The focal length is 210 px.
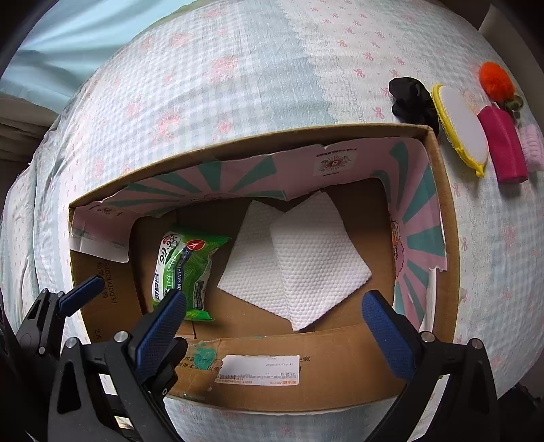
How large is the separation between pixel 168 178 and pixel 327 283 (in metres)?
0.158

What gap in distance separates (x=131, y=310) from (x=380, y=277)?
28.5 cm

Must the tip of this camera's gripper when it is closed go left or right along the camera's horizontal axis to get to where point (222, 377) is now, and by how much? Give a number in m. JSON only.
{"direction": "left", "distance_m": 0.041}

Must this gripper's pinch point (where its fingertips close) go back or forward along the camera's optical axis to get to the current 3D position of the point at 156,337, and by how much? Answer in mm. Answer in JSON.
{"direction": "back", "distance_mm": 55}

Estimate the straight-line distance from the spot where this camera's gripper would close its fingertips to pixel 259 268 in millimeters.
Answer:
74

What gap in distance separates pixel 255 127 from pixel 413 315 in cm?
23.3

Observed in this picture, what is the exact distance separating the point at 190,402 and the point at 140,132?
335 mm

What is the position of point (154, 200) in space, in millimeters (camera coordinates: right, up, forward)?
(-111, 30, 172)

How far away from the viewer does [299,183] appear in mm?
156

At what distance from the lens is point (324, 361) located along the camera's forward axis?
5.44 inches

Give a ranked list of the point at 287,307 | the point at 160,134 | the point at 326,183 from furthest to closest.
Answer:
1. the point at 160,134
2. the point at 287,307
3. the point at 326,183

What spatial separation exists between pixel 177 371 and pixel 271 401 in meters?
0.090

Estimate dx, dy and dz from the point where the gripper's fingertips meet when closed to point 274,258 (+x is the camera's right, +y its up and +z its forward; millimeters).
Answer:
(1, 13, 69)

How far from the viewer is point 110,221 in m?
0.190

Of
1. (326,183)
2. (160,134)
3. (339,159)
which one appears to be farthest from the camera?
(160,134)

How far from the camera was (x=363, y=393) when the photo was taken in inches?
3.84

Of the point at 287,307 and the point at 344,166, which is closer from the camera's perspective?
the point at 344,166

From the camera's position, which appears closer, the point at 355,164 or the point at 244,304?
the point at 355,164

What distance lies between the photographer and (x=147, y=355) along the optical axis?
0.208ft

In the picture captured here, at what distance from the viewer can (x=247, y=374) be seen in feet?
0.452

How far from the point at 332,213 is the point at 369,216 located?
38mm

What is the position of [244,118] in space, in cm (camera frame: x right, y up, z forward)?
(-3.1, 12.8, 20.8)

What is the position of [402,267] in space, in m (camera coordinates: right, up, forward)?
(0.111, -0.030, 0.153)

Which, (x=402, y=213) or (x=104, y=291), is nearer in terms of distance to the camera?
(x=402, y=213)

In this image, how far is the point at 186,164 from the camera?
0.391 feet

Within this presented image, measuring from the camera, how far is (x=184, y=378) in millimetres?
133

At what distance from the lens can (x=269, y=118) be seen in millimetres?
203
